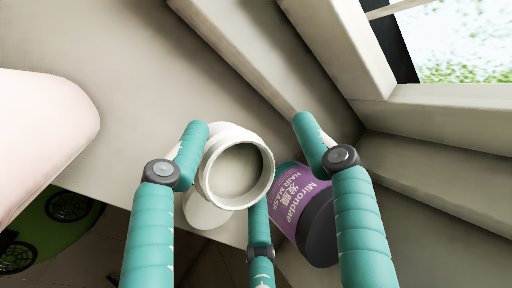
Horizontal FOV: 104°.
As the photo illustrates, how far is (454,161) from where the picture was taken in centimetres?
17.8

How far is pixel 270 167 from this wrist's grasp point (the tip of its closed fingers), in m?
0.013

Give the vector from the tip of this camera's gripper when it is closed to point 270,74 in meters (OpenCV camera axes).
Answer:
(0.015, -0.070, 0.047)

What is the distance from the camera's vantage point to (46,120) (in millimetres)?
82

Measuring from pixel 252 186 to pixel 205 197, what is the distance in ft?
0.115

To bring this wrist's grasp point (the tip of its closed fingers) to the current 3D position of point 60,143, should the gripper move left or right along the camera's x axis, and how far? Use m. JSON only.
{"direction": "left", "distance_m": 0.082}

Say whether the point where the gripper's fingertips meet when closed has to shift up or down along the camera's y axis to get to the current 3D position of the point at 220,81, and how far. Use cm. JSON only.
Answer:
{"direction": "up", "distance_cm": 7.1}

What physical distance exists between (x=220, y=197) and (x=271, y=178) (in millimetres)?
37

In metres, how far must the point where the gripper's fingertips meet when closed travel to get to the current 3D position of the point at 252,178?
0.022

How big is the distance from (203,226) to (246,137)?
0.144 meters

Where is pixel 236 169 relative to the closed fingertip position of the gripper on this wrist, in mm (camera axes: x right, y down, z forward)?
(-11, 9, 7)

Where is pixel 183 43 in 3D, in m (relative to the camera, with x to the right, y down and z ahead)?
(-0.064, -0.088, 0.177)

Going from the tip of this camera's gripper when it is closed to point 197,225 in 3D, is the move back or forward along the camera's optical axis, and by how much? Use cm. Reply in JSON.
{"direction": "forward", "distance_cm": 8.3}

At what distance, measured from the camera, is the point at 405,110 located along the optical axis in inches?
7.04

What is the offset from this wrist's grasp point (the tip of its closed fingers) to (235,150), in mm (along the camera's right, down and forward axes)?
(-12, -4, 3)

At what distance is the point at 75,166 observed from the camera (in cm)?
16.3

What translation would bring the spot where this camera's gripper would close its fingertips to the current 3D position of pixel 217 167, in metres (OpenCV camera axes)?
(-0.023, 0.006, 0.000)

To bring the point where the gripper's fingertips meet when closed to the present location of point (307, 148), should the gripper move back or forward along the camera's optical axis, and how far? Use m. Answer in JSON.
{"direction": "back", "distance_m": 0.033}

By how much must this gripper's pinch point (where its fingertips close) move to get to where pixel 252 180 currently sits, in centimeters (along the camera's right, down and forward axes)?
(-0.1, 1.8, 1.6)

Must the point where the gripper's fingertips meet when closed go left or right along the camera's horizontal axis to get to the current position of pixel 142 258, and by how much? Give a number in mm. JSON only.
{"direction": "left", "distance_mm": 30}
